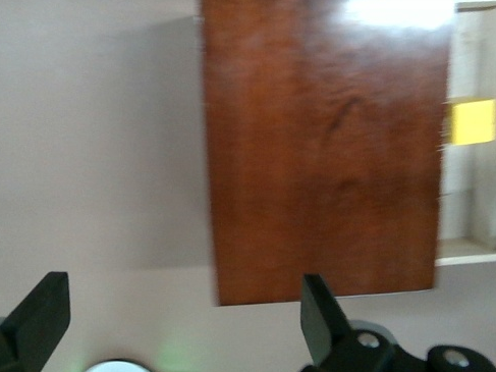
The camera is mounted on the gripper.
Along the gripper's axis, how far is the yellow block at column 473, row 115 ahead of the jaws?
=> 0.293m
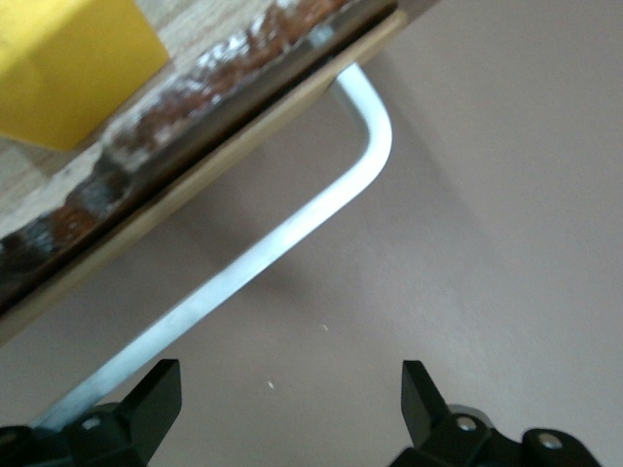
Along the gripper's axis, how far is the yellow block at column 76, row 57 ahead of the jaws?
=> 0.010m
